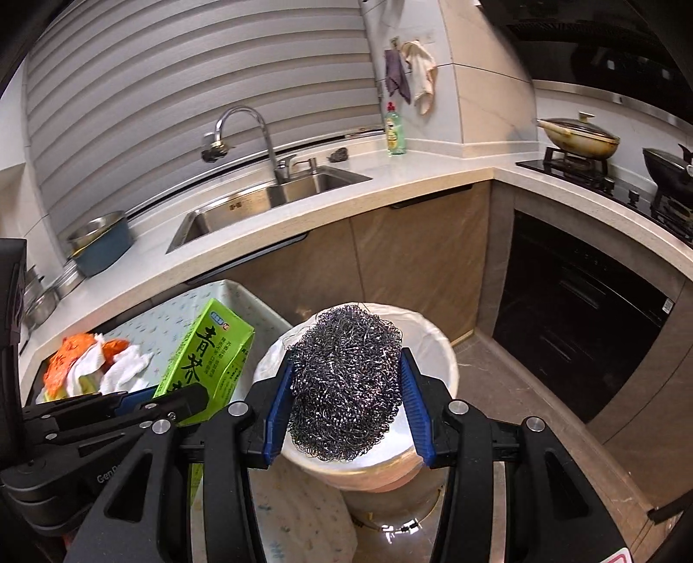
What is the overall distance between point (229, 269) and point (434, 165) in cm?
65.5

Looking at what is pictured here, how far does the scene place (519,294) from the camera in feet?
2.691

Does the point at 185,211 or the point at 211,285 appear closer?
the point at 211,285

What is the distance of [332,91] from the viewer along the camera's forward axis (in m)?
0.935

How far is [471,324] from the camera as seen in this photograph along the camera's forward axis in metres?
1.099

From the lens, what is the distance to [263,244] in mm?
537

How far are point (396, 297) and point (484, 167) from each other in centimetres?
49.9

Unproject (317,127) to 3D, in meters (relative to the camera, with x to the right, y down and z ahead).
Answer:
(-0.134, -0.707, 1.006)

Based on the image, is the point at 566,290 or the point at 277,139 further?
the point at 277,139

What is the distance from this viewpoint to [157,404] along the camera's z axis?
0.101m

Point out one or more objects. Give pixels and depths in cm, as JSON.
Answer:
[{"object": "green box", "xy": [208, 364], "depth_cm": 16.1}, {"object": "steel wool scourer", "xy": [344, 381], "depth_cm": 11.8}]

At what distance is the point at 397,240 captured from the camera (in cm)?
69.8

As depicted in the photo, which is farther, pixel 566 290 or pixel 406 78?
pixel 406 78

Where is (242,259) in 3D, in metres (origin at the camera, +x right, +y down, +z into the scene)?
(-0.224, -0.067, 0.536)

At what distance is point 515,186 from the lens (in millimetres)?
653

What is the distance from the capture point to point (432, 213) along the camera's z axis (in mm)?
701

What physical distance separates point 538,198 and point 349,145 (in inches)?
31.20

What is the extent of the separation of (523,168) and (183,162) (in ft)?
4.056
